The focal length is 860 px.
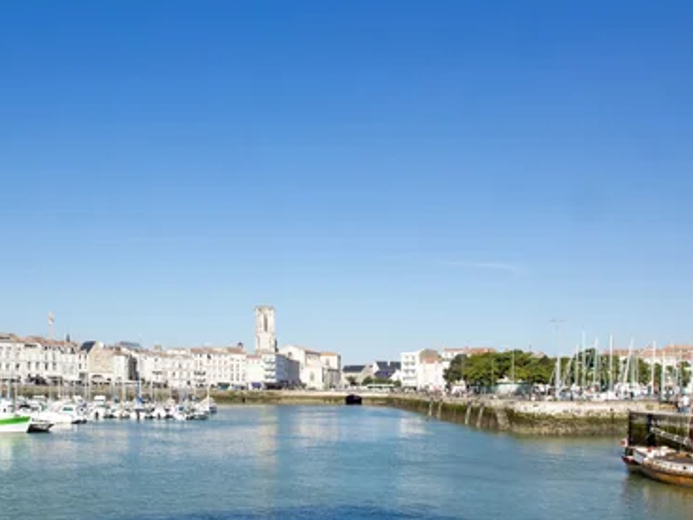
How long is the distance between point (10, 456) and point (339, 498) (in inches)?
945

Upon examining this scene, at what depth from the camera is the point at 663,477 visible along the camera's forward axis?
3929 centimetres

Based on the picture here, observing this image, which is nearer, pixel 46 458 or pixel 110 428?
pixel 46 458

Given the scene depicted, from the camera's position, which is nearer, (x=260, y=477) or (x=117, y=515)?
(x=117, y=515)

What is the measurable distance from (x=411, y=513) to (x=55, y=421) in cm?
5105

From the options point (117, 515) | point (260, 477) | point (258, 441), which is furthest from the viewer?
point (258, 441)

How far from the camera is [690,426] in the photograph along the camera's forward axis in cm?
4880

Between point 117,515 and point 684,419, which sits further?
point 684,419

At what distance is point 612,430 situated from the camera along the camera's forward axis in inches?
2798

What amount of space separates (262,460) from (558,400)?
120ft

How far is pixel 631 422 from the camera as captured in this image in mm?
58262

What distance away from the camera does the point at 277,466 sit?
155ft

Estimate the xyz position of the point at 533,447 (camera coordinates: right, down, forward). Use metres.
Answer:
(12.73, 12.82, 59.43)

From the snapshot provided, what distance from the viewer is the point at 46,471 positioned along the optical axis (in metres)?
41.9

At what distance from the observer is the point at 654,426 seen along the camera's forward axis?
177ft

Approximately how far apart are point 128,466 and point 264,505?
1583 cm

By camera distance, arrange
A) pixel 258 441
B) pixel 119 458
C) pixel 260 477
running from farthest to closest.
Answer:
pixel 258 441, pixel 119 458, pixel 260 477

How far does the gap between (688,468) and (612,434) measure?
32.9 meters

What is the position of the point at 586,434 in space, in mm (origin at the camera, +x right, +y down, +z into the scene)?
(19268, 14075, 70467)

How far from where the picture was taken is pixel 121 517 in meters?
29.3

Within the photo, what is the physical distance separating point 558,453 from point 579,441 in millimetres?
10053

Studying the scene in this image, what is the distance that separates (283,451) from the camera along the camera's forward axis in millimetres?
57327

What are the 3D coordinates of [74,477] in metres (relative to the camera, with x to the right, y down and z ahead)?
(-12.91, 10.33, 39.84)
